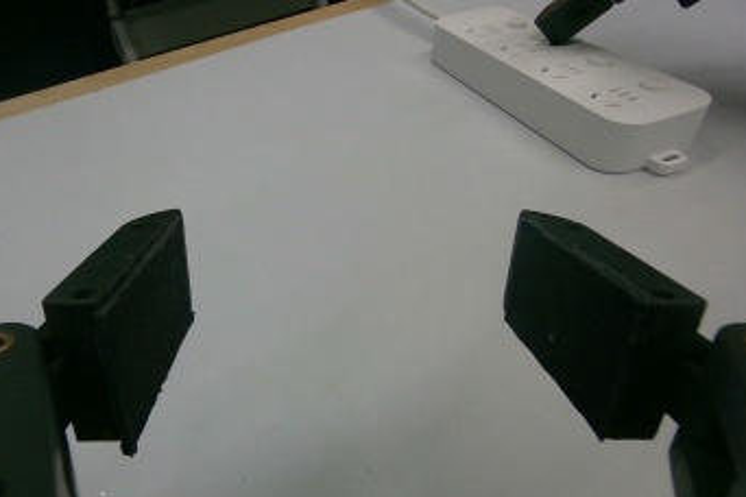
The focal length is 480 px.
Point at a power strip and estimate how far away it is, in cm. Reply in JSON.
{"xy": [616, 112], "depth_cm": 25.9}
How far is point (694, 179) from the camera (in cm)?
25.9
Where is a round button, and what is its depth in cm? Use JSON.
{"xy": [655, 81], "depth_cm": 27.7}
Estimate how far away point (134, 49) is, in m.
1.674
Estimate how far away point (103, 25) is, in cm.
166.0
